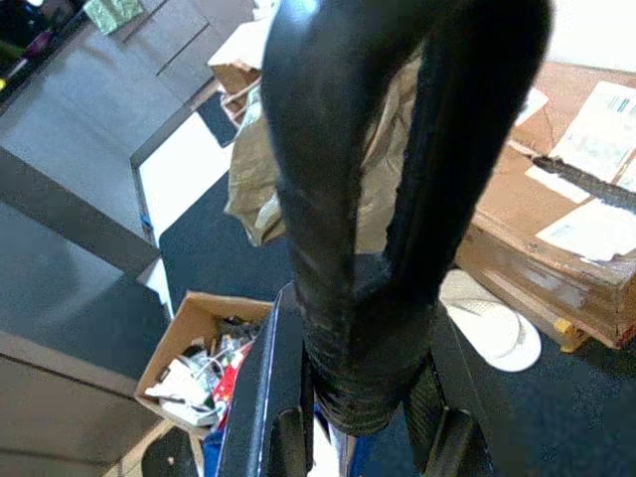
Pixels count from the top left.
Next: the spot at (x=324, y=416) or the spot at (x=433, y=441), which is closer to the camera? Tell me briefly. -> The spot at (x=433, y=441) is nearer.
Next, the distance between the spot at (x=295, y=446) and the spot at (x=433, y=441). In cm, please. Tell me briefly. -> approx 2.4 cm
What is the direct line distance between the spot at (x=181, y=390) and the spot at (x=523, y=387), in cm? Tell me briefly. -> My estimate is 85.4 cm.
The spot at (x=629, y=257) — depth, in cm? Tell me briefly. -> About 52.1 cm from the camera.
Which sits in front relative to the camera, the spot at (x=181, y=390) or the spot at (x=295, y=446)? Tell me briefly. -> The spot at (x=295, y=446) is nearer the lens.
